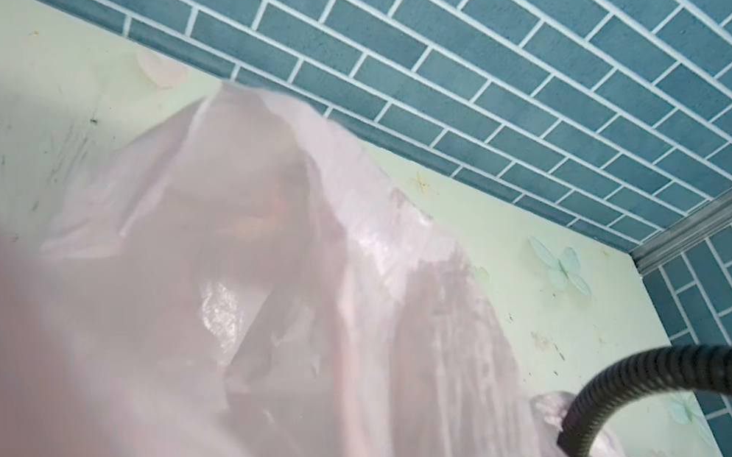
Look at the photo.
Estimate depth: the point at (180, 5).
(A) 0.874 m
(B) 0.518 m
(B) 0.518 m
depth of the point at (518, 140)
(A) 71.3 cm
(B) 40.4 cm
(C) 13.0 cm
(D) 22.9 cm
(A) 71.3 cm
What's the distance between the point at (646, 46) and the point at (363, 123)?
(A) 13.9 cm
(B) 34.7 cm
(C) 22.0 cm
(B) 34.7 cm
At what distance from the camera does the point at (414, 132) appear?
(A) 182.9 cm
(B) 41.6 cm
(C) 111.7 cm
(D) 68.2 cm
(D) 68.2 cm
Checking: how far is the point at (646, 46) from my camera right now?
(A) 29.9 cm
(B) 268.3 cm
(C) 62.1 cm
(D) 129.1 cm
(C) 62.1 cm
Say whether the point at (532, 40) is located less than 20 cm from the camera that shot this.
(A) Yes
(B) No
(B) No
